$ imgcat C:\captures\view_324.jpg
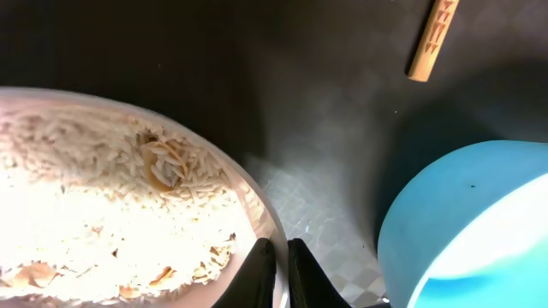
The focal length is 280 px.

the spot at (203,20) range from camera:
3.8 inches
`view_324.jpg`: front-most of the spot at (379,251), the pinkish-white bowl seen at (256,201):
the pinkish-white bowl seen at (256,201)
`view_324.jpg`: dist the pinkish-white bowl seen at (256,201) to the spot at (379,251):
2.8 inches
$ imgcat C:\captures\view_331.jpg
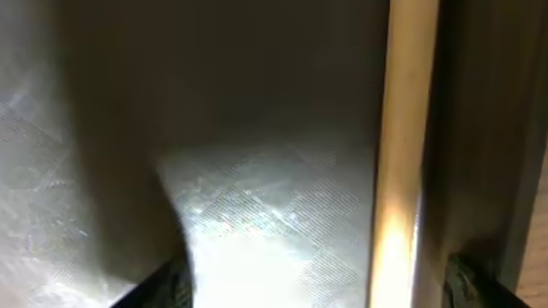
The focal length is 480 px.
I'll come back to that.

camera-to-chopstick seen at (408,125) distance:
3.4 inches
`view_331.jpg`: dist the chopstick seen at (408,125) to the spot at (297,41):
1.0 inches
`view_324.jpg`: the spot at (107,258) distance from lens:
4.7 inches
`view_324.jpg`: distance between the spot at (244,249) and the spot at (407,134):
3.4 inches
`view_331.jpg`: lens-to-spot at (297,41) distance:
3.2 inches
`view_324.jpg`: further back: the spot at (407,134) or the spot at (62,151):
the spot at (407,134)
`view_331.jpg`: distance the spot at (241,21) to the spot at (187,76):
0.5 inches
